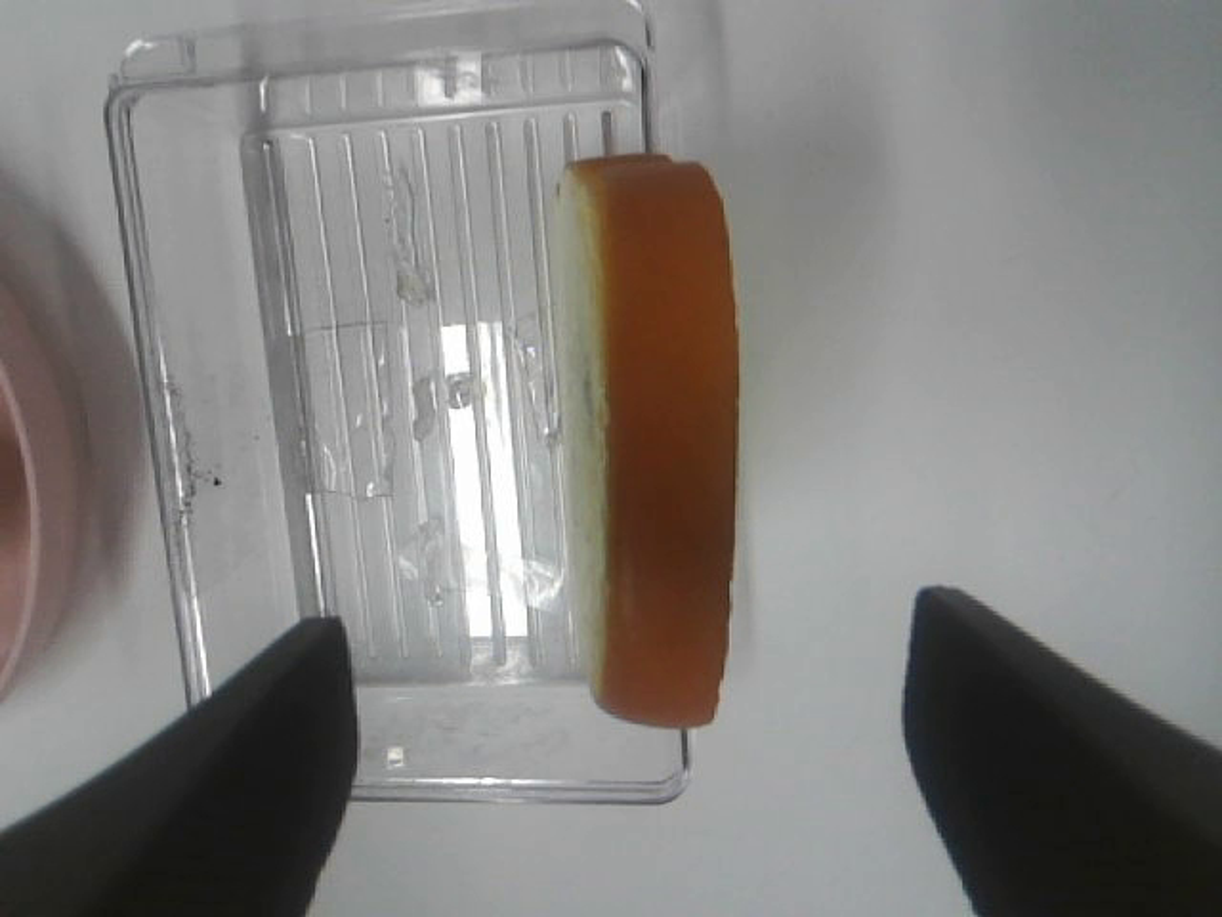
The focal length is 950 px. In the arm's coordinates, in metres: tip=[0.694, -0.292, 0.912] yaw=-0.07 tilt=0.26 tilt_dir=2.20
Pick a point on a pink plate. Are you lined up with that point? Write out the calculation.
Pink plate: pixel (41, 469)
Spot straight below the gripper: (632, 616)
Offset right in the picture ≈ -0.181 m
Offset up in the picture ≈ -0.009 m, ignoring height (the point only appears above the landing spot because of the viewpoint)
Picture right, in the arm's axes = (cos(yaw), sin(yaw)) = (cos(-0.07), sin(-0.07)) = (0.998, -0.070)
Picture up, in the arm's axes = (-sin(yaw), cos(yaw)) = (0.070, 0.998)
Move = offset right × picture right + offset up × picture up = -0.181 × (0.998, -0.070) + (-0.009) × (0.070, 0.998) = (-0.181, 0.004) m
New position = tip + move = (0.694, -0.292) + (-0.181, 0.004) = (0.513, -0.288) m
Distance to move = √((-0.181)² + 0.004²) = 0.181 m
Lined up (within 0.02 m)? 0.181 ≥ 0.02, so no
